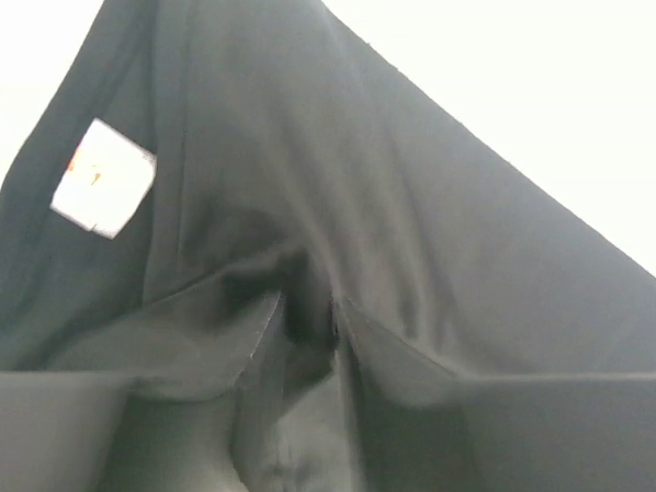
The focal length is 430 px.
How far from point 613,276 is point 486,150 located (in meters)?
0.126

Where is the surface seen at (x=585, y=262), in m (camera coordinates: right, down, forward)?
(0.139, 0.009, 0.235)

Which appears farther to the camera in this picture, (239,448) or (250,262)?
(250,262)

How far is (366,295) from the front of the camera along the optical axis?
18.7 cm

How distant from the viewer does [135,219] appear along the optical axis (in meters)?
0.147

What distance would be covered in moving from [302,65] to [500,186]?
0.107 meters

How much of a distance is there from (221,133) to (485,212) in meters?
0.125

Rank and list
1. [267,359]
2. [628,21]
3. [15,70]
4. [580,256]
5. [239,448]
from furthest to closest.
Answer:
1. [580,256]
2. [628,21]
3. [15,70]
4. [267,359]
5. [239,448]

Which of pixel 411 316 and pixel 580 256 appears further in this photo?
pixel 580 256

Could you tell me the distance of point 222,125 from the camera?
0.143 m

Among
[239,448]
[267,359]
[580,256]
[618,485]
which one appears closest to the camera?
[618,485]

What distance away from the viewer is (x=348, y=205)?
171mm

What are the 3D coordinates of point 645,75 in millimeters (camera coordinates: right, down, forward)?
(144, -77, 199)

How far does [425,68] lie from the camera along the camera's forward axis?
0.530 feet

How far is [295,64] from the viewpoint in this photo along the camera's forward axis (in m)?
0.144

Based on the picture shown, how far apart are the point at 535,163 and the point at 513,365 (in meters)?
0.117

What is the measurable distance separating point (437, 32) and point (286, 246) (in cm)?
9.6

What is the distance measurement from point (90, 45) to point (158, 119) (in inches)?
1.07

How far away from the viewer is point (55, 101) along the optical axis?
125 millimetres

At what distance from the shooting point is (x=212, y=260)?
162mm

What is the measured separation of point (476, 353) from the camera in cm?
23.4

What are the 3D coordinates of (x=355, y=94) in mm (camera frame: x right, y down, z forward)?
(10, -54, 156)

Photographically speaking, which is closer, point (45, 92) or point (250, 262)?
point (45, 92)
